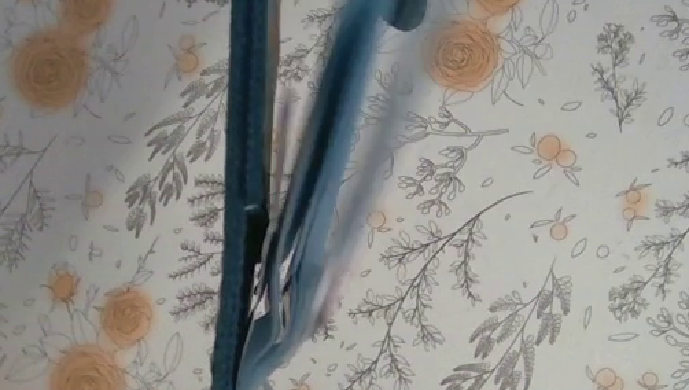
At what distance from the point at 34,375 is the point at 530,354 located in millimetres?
252

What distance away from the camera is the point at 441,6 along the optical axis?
32.7 centimetres

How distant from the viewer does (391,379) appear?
0.971 ft

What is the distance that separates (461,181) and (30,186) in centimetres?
22.7

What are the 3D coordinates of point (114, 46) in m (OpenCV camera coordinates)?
(-0.126, -0.082, 0.315)

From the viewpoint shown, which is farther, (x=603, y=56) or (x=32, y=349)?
(x=603, y=56)

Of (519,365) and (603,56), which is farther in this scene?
(603,56)

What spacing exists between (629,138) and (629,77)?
3.1 cm

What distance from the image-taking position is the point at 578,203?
315mm

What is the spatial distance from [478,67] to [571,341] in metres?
0.144

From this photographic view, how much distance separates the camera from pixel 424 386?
0.973 feet

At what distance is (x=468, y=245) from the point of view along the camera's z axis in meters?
0.309

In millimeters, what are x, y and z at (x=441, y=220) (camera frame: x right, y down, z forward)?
(47, 13, 310)

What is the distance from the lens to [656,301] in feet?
1.015

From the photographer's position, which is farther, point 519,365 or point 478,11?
point 478,11

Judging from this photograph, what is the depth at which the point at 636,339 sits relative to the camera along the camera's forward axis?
12.05 inches

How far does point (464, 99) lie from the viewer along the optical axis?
320 mm

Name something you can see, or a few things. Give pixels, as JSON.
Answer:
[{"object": "light-blue sleeves", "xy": [335, 168]}]
